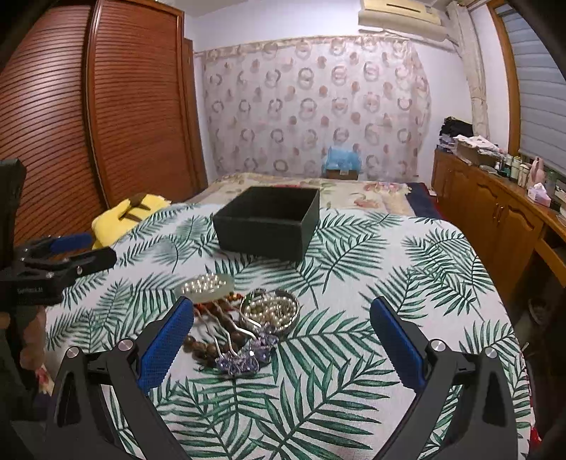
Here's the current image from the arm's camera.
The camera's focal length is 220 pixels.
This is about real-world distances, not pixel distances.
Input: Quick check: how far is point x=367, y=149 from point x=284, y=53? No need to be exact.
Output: 4 ft.
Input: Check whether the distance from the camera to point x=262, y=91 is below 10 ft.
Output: Yep.
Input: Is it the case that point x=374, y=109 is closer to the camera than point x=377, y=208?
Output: Nope.
